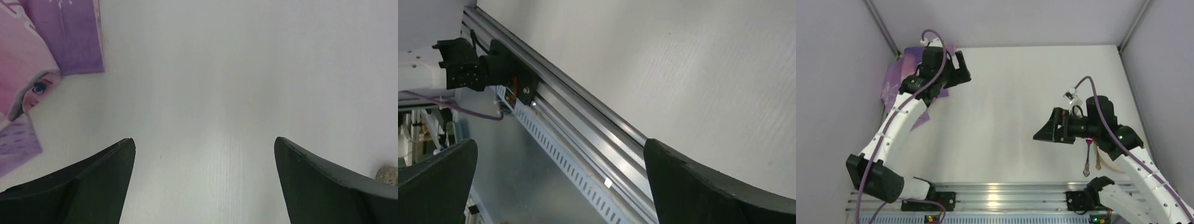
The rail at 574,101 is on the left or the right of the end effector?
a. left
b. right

b

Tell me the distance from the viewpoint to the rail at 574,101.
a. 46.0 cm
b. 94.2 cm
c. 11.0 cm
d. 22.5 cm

a

